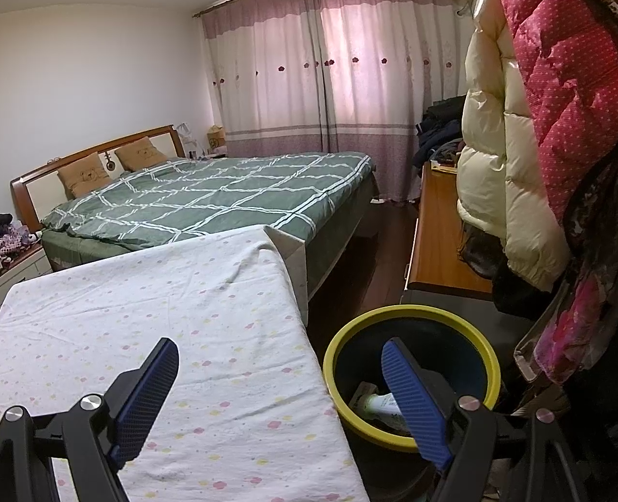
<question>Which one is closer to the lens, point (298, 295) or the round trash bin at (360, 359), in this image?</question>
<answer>That's the round trash bin at (360, 359).</answer>
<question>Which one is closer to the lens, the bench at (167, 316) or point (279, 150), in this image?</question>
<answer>That's the bench at (167, 316).</answer>
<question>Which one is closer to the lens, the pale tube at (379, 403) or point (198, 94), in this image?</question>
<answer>That's the pale tube at (379, 403).</answer>
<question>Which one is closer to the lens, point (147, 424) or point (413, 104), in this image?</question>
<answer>That's point (147, 424).</answer>
